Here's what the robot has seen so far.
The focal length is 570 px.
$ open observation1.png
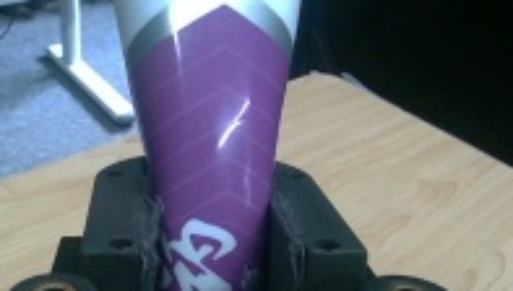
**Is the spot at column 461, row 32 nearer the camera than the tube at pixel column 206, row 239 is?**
no

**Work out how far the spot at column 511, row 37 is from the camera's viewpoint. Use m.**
Its depth is about 1.221 m.

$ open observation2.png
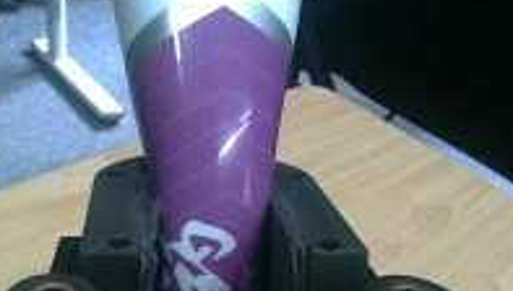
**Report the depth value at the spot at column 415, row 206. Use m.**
The camera is 0.452 m from the spot at column 415, row 206.

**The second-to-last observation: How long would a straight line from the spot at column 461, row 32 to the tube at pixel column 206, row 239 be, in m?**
Looks like 1.314 m.

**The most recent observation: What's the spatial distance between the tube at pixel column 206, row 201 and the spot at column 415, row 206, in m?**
approx 0.396 m

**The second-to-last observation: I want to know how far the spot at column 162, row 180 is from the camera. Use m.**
That's 0.080 m.

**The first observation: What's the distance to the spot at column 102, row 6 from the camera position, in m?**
I'd say 2.305 m.

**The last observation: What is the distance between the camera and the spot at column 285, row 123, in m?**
I'd estimate 0.518 m.

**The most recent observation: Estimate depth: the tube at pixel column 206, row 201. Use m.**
Roughly 0.078 m from the viewpoint.

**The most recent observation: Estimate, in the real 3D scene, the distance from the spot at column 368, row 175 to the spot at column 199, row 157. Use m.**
0.409 m

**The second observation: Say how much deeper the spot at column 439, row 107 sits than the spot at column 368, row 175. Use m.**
Close to 0.852 m.

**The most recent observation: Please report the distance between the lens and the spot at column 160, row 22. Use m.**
I'd say 0.078 m.

